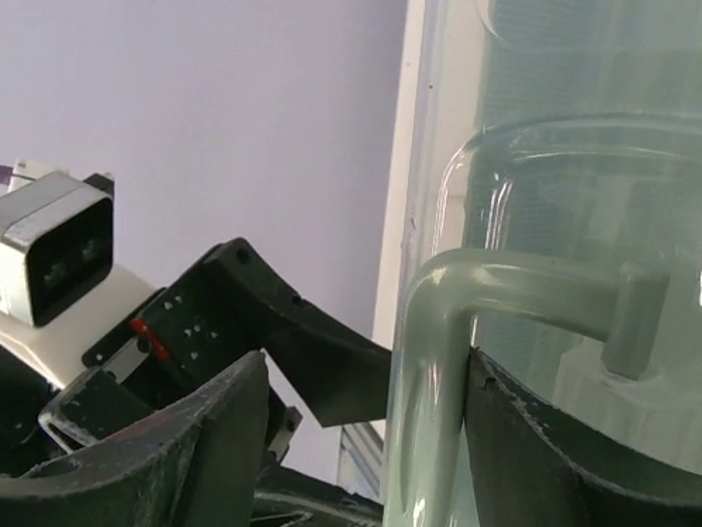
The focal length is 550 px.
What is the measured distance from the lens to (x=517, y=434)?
0.091 metres

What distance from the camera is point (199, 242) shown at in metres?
0.647

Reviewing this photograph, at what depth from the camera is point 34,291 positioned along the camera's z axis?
190mm

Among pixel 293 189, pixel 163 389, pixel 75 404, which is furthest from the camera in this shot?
pixel 293 189

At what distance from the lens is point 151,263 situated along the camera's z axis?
63.7cm

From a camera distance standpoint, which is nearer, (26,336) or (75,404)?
(75,404)

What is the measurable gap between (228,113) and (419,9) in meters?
0.230

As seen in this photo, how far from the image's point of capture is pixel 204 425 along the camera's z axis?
9.2cm

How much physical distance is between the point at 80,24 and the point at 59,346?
1.449 feet

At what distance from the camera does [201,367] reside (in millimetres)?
226

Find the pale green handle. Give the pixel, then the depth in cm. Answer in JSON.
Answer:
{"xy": [422, 408], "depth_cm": 13.6}

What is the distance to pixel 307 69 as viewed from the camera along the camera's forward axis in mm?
624

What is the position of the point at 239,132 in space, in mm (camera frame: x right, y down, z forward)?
(-122, -144, 622)

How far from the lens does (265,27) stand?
0.593 meters

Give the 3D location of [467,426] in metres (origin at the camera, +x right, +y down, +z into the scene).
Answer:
(0.029, 0.040, 0.133)

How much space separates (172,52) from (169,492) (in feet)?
1.880

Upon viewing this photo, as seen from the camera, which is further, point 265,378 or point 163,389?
point 163,389

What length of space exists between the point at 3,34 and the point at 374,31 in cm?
36.4
